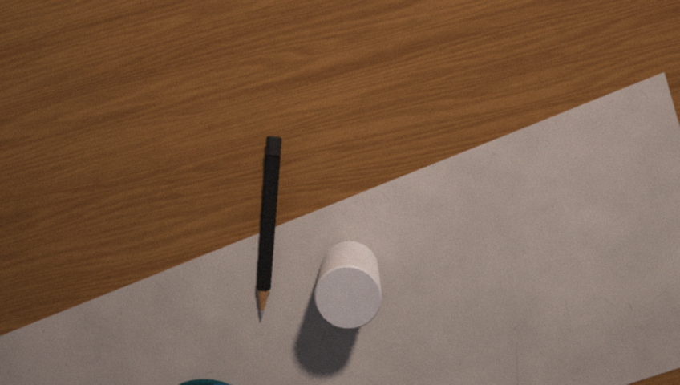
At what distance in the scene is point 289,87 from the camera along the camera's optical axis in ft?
0.928

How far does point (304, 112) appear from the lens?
28.5 cm

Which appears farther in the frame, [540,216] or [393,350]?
[393,350]

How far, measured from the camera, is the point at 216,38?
28.0cm

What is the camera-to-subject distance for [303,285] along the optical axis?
0.306m

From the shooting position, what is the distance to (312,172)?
292mm

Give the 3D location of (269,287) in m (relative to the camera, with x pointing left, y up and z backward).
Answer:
(0.051, -0.069, -0.301)

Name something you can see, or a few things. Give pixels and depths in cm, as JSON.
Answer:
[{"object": "cylinder", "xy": [348, 285], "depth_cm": 24.9}, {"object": "pencil", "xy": [268, 218], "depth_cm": 28.8}]

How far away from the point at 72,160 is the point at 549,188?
33.7 cm

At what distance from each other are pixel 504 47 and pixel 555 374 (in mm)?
239

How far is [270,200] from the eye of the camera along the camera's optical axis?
286 millimetres

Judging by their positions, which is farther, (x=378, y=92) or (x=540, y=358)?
(x=540, y=358)

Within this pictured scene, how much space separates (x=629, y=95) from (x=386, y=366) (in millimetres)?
253

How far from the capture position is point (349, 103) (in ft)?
0.928

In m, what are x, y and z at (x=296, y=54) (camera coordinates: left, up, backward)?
(0.029, 0.092, -0.279)

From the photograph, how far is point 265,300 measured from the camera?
30.2cm

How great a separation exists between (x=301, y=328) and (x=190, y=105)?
0.592 feet

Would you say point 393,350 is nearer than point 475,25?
No
